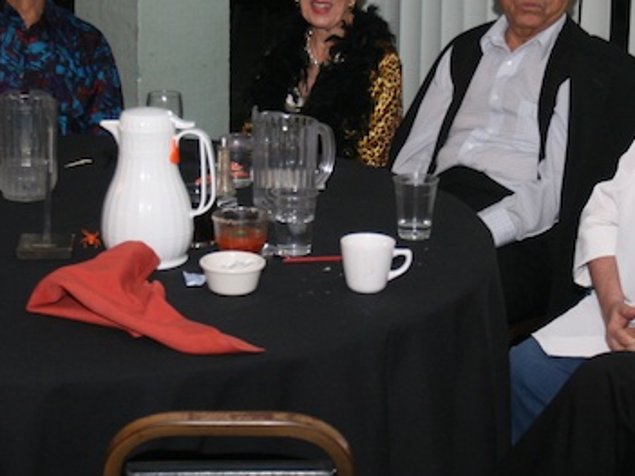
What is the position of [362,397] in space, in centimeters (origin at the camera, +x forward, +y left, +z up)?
(214, -7, -24)

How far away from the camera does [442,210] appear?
2.83 metres

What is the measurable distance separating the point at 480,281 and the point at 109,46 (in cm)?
196

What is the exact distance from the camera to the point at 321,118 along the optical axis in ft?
12.5

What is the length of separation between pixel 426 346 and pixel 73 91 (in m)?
1.78

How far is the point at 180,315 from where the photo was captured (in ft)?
7.15

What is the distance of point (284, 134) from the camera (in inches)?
103

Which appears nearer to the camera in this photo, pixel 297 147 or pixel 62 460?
pixel 62 460

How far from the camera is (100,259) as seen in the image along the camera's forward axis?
227 centimetres

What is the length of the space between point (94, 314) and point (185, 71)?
2328 millimetres

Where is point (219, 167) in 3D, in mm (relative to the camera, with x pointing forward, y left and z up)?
(2849, 196, 143)

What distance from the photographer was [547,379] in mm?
2874

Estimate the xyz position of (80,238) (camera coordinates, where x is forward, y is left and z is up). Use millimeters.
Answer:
(2579, 428, 1)

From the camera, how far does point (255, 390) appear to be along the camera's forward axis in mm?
2043

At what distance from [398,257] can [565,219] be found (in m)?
1.09

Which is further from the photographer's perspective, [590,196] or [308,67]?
[308,67]

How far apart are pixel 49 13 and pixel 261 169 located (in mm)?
1370

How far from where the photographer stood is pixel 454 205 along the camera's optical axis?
2878 mm

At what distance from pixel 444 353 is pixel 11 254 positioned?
30.9 inches

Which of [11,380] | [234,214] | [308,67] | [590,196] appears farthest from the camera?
[308,67]

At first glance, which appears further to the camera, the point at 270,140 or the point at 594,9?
the point at 594,9

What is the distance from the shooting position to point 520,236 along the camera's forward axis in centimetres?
348

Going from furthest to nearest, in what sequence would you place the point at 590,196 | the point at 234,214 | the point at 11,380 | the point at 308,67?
the point at 308,67
the point at 590,196
the point at 234,214
the point at 11,380
